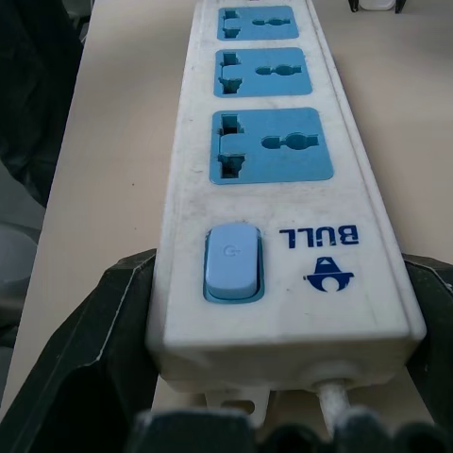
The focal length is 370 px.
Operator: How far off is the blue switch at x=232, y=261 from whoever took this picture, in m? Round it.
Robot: Roughly 0.08m
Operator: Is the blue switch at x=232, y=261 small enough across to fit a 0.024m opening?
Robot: Yes
